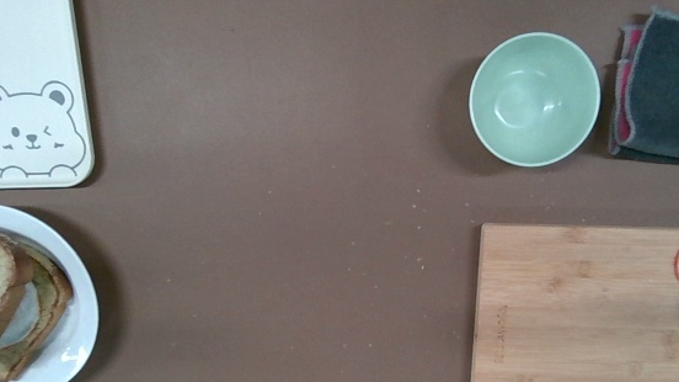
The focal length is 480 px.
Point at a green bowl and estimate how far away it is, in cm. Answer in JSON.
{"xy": [536, 88], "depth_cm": 47.4}
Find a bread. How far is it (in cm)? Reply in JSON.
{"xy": [4, 260], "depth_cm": 49.0}
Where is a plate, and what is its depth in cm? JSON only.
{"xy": [67, 349], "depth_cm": 55.0}
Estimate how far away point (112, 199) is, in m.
0.529
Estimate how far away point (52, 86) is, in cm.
50.5
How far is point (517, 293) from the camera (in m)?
0.516
